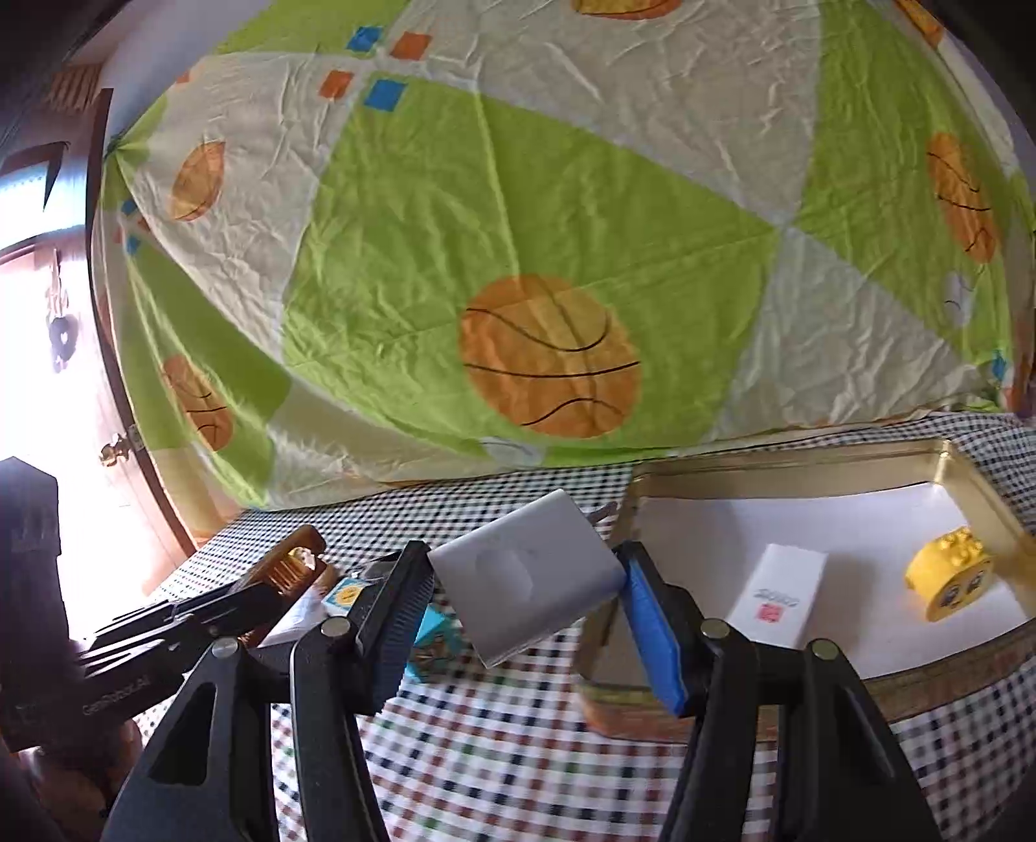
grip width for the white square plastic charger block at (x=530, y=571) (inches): 1.8
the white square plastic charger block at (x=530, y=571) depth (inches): 4.1
